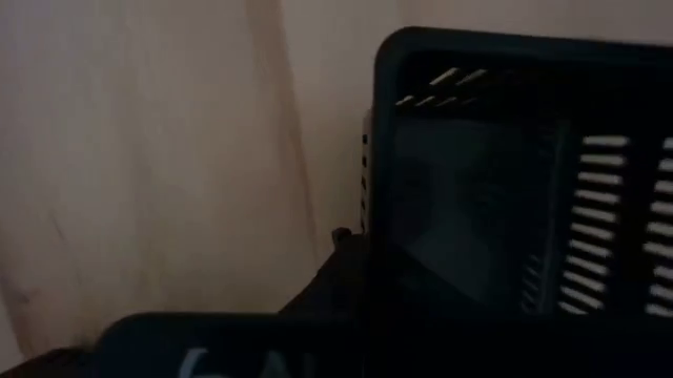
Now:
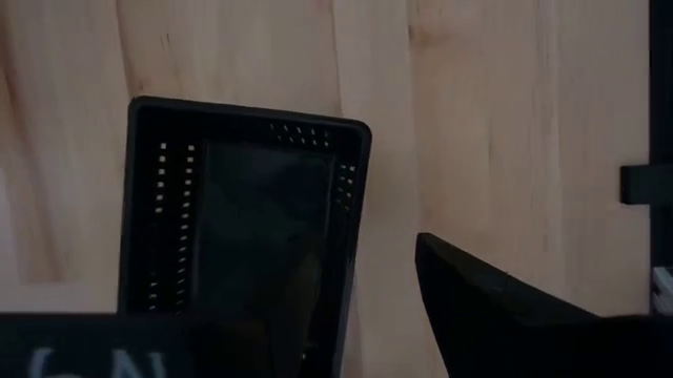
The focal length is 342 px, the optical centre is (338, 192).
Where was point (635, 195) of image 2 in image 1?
out of view
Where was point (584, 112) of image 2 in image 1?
out of view
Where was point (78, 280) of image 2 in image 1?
out of view
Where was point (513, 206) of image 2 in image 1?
out of view
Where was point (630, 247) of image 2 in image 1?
out of view
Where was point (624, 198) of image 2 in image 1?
out of view
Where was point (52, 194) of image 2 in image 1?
out of view
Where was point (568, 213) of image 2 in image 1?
out of view
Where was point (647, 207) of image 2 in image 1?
out of view
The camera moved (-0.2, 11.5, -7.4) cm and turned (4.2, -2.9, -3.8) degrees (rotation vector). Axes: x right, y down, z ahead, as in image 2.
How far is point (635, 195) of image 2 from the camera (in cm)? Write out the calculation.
Match in image 1: out of view, so can't triangulate
Depth: about 20.4 cm
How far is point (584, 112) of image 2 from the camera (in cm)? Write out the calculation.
Match in image 1: out of view, so can't triangulate
Depth: about 20.1 cm
